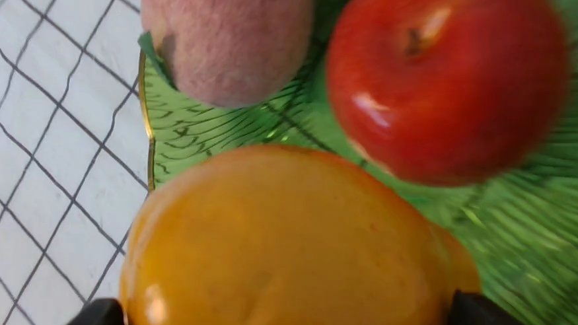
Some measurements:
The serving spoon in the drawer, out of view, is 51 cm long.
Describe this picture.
A close-up shows a large glossy orange-yellow object, a shiny red round fruit and a fuzzy pinkish one on a green leaf-patterned plate, beside a white surface with dark crossing lines.

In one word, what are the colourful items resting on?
Plate

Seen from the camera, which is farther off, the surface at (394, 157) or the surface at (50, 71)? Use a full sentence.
Between the surface at (394, 157) and the surface at (50, 71), the more distant from the lens is the surface at (50, 71).

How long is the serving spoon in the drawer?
The serving spoon in the drawer is 51 cm long.

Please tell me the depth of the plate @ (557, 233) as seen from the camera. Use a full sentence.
The camera is separated from the plate @ (557, 233) by 21.9 centimetres.

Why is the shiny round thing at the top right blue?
It isn't blue; the shiny round thing at the top right is red.

